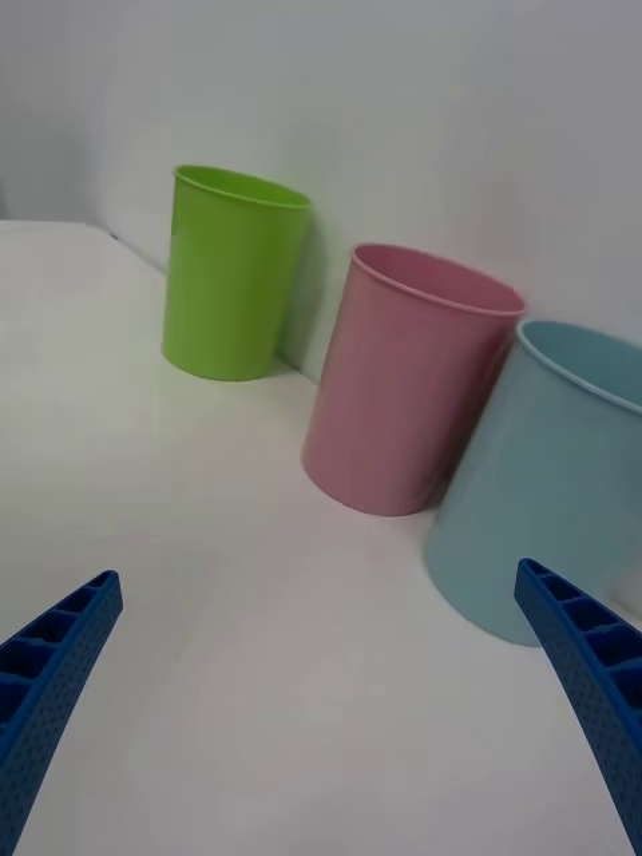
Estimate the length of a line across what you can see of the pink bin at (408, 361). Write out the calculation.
Physical size ≈ 26.3 cm
Edges: (349, 504), (446, 260)
Apparent size = √((446 − 349)² + (504 − 260)²) = 263 px
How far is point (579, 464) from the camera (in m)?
0.345
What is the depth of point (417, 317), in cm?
40.9
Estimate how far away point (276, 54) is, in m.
0.633
